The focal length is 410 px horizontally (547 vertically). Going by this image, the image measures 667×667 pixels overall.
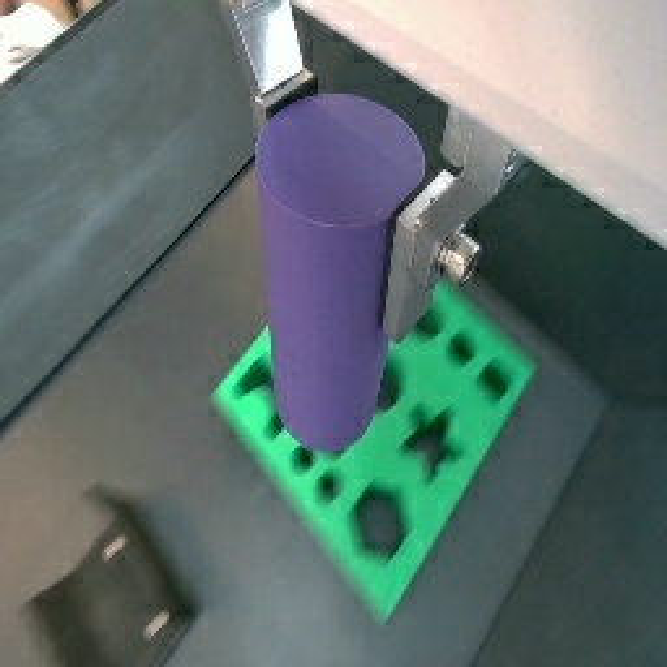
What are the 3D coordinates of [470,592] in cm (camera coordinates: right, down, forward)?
(13.8, 18.7, 38.7)

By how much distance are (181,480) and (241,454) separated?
6.8cm

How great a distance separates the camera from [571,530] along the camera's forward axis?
14.98 inches

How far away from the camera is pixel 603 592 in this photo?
0.334 meters

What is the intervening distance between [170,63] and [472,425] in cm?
49.3

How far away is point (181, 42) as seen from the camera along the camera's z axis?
20.68 inches

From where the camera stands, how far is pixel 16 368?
18.64 inches

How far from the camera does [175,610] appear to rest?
14.08 inches

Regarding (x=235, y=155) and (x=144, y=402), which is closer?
(x=144, y=402)

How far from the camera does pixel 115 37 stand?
49.3 centimetres

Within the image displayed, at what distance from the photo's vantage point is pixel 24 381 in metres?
0.478

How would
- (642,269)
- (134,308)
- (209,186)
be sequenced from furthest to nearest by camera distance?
(209,186), (134,308), (642,269)

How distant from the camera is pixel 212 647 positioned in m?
0.389

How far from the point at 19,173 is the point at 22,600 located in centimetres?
34.9

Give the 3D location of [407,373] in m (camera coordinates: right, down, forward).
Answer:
(0.082, 0.031, 0.410)

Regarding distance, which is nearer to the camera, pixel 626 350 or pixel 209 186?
pixel 626 350

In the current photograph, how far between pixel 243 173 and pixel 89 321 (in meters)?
0.249

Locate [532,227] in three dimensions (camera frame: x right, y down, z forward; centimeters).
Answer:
(21.2, -8.1, 41.5)

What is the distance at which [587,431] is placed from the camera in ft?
1.401

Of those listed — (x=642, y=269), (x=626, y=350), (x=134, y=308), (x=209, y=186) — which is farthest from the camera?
(x=209, y=186)

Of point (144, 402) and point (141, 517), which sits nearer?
point (141, 517)

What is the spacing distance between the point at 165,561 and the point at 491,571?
32.5 cm

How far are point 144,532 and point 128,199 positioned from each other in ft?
0.999
